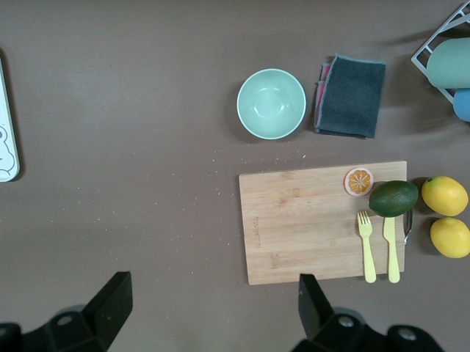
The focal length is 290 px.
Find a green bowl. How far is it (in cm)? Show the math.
Position in the image: (272, 102)
Opposite edges: (271, 69), (271, 138)
Size in pixels = 138 - 69 = 69 px
True size ~ 12.1 cm
Distance = focal length * true size / size in pixels = 290 * 12.1 / 69 = 50.9 cm
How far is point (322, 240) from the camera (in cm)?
57.9
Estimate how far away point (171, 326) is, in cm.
63.4
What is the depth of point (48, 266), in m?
0.61
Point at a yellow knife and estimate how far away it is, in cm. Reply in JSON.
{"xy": [389, 221], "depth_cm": 56.5}
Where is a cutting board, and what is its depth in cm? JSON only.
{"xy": [299, 213], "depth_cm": 56.8}
